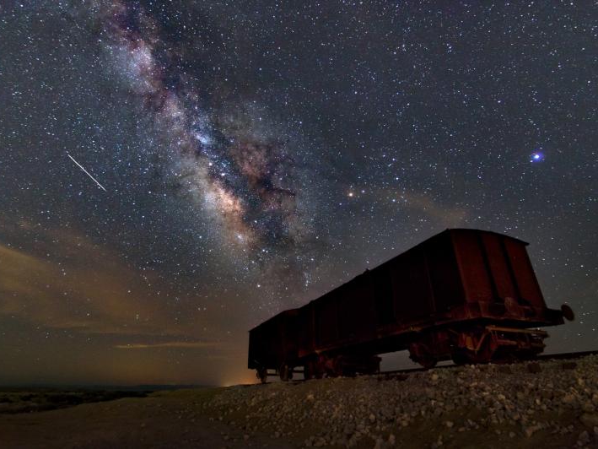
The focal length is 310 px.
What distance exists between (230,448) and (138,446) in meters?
2.14

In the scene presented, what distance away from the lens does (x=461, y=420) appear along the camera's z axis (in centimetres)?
451

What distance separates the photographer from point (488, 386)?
516cm

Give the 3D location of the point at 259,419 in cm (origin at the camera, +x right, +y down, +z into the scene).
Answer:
(-106, 515, 819)

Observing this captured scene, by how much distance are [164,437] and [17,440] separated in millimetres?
3593

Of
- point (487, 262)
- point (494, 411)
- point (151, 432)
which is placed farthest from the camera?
point (487, 262)

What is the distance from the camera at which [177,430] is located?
783 centimetres

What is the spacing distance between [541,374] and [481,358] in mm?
3084

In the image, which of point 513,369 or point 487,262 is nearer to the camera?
point 513,369

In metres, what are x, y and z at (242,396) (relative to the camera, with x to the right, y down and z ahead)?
(-2.05, 6.19, 11.13)

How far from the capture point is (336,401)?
7.35 m

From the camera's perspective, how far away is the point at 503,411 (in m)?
4.25

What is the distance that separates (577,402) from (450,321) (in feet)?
14.1

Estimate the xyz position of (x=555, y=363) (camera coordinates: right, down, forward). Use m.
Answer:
(4.65, 2.54, 5.84)

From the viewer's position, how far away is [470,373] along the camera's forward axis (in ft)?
19.8

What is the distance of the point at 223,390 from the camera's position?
13952 mm

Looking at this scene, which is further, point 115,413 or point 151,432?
point 115,413

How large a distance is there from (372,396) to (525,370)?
9.57 feet

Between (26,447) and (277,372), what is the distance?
1417 cm

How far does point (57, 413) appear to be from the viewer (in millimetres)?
11479

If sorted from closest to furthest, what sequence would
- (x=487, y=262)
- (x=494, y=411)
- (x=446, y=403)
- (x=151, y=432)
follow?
1. (x=494, y=411)
2. (x=446, y=403)
3. (x=151, y=432)
4. (x=487, y=262)

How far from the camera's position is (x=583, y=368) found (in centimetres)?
516

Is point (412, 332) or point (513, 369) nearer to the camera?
point (513, 369)
